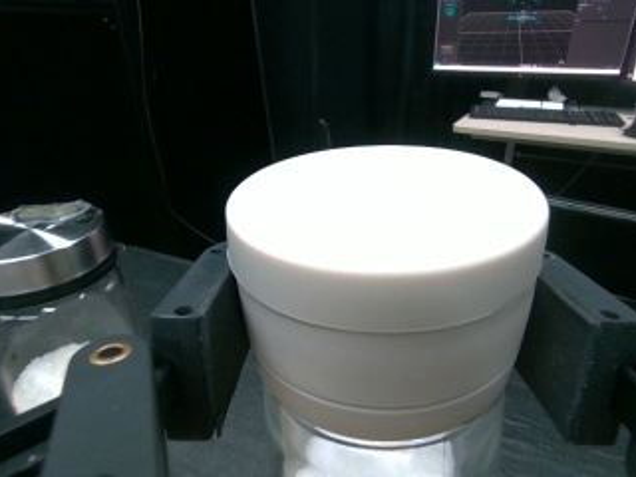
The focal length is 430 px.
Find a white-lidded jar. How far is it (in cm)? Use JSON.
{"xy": [388, 299], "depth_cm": 6.2}
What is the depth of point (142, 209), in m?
1.332
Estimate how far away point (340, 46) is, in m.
1.890
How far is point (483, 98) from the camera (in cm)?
197.9
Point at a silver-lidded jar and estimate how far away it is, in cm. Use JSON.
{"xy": [30, 299], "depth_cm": 16.3}
